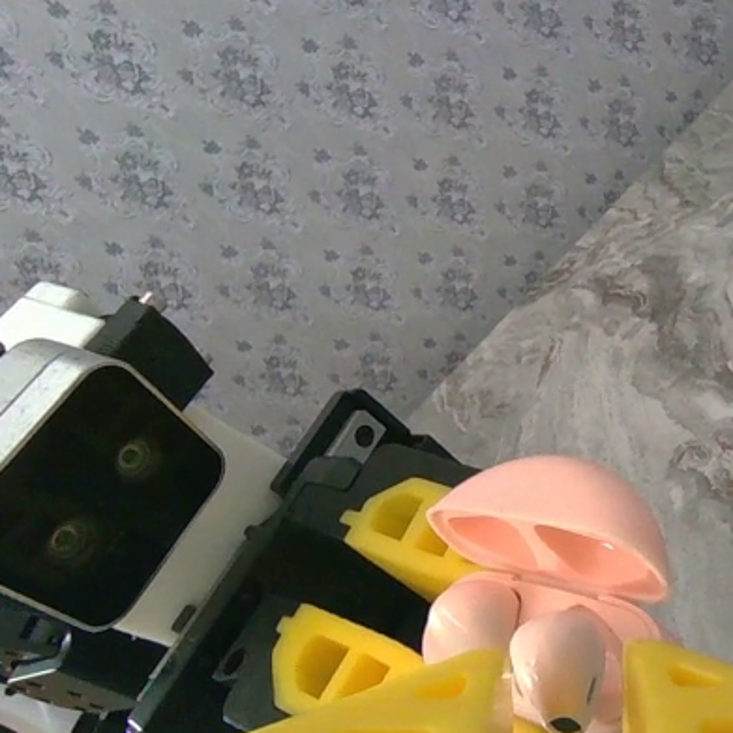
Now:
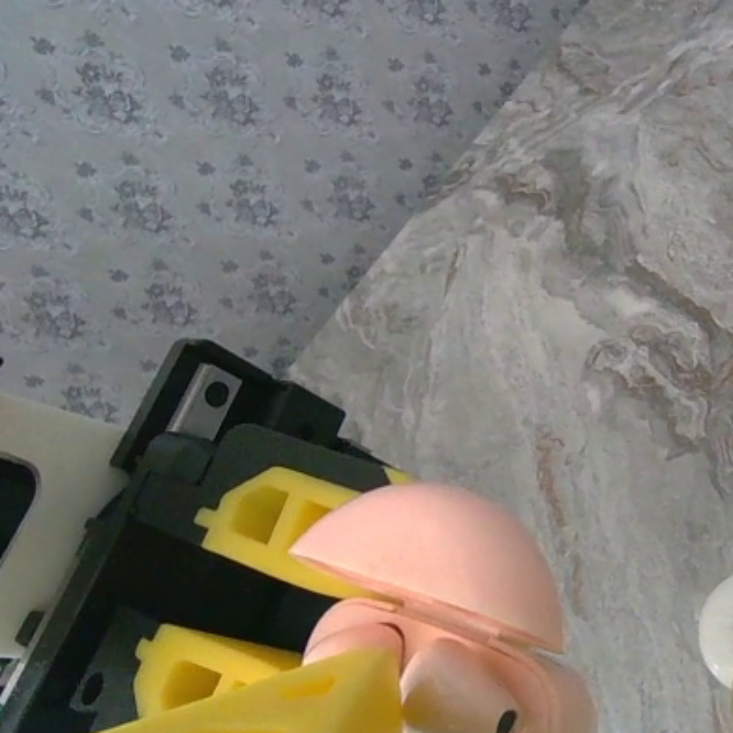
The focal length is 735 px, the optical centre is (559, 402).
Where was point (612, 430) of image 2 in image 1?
[692, 530]
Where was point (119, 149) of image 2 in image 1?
[259, 235]
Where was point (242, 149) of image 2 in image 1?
[365, 240]
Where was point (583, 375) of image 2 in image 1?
[668, 474]
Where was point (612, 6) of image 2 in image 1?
[715, 127]
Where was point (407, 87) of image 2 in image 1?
[518, 191]
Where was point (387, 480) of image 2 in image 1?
moved
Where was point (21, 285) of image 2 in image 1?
hidden
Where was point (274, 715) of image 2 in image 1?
on the gripper
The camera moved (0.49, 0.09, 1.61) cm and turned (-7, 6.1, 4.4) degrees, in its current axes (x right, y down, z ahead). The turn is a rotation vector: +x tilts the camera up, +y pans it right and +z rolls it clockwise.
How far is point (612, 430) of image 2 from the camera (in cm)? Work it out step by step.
Match in image 1: (692, 530)
Lens distortion: small
Without the rotation = (692, 530) rotated by (7, -6.1, -4.4) degrees = (617, 431)
Disparity in x = 617 - 612 = 5 px, too small to triangulate
Depth ~ 40.3 cm
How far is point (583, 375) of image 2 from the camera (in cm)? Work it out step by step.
Match in image 1: (668, 474)
Lens distortion: small
Without the rotation = (668, 474) rotated by (7, -6.1, -4.4) degrees = (590, 378)
Disparity in x = 590 - 583 = 7 px, too small to triangulate
Depth ~ 43.6 cm
